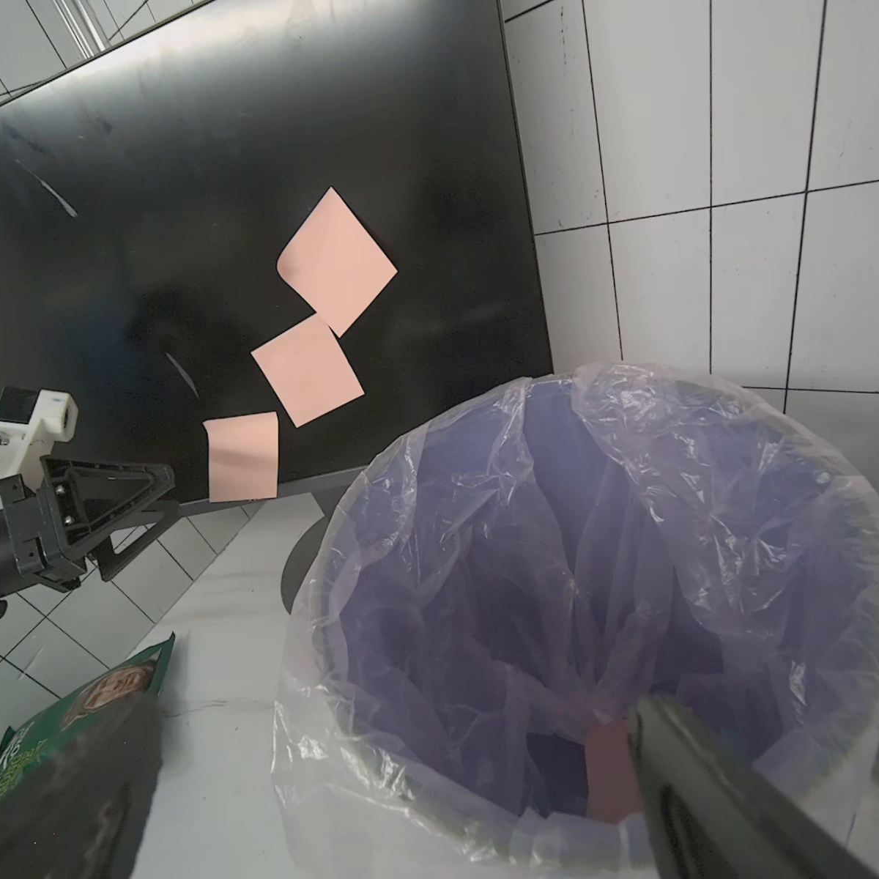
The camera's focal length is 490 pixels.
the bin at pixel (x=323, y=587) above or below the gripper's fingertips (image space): above
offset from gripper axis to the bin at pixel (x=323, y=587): 42 millimeters to the left, then 98 millimeters down
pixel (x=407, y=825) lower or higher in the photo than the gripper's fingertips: lower
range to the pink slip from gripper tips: 310 millimeters
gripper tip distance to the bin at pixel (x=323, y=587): 177 millimeters
